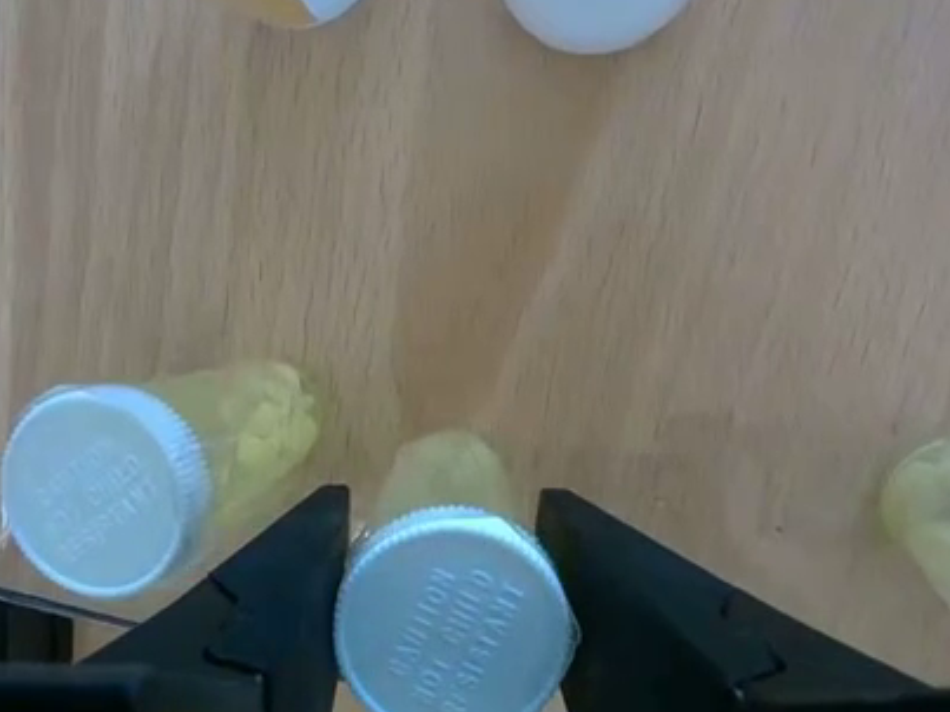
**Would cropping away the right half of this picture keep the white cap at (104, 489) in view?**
yes

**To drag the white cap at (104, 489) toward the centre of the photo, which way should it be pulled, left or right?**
right

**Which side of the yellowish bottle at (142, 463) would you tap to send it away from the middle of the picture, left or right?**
right

